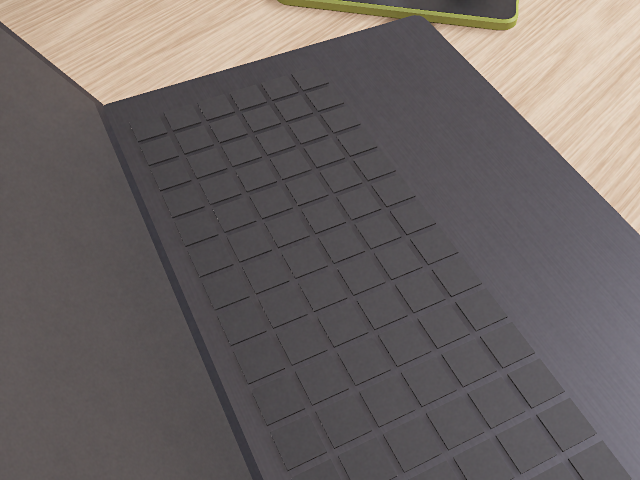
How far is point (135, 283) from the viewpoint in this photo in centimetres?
25.3

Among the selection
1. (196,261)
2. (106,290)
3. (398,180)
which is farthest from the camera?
(398,180)

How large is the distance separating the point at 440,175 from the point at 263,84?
0.12 metres

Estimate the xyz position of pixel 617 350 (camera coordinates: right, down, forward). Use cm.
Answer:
(12.2, 4.5, 27.5)

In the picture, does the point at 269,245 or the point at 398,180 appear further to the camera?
the point at 398,180

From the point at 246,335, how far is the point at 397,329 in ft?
0.21

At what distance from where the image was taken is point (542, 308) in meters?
0.29

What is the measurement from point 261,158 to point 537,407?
17.7 cm

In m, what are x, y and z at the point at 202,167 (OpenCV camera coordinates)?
(-0.059, -0.036, 0.336)

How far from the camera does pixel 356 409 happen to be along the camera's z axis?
258mm

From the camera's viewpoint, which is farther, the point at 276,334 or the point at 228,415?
the point at 276,334

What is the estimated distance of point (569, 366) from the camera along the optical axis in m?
0.27

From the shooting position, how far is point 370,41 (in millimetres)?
403

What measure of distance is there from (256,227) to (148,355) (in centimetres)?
10.2

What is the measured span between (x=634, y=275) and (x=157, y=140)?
0.24 metres

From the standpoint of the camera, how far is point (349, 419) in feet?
0.84

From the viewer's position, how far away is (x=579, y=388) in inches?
10.42

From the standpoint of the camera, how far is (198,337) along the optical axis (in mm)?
274

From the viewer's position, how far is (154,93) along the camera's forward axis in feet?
1.22

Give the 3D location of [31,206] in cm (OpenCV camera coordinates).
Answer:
(-9.5, -1.1, 22.1)

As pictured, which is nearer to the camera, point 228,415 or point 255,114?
point 228,415

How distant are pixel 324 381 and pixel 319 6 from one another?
0.900 ft

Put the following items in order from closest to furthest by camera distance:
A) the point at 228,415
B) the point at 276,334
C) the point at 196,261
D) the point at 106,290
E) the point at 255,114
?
the point at 106,290 → the point at 228,415 → the point at 276,334 → the point at 196,261 → the point at 255,114
